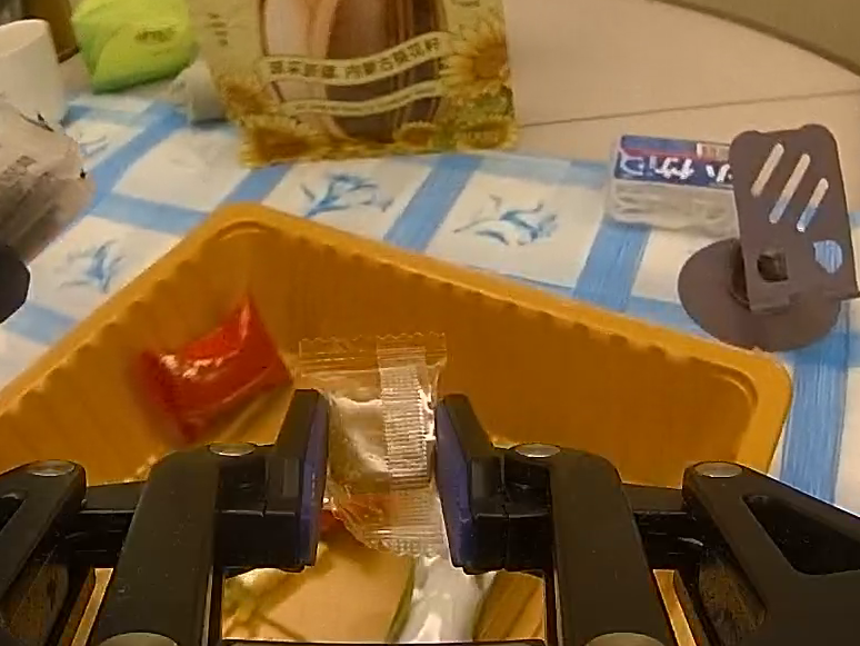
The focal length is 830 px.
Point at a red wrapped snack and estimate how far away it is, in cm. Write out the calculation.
Position in the image: (217, 368)
Endpoints: (152, 409), (272, 340)
Apparent span = √((272 - 152)² + (409 - 340)²) = 138 px
Actual span ≈ 6.3 cm
Distance from the camera = focal length × actual span / apparent span = 830 × 6.3 / 138 = 37.9 cm
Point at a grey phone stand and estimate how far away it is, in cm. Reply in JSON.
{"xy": [770, 256], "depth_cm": 35.5}
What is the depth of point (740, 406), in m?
0.27
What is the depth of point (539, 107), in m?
0.58
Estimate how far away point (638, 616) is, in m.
0.06
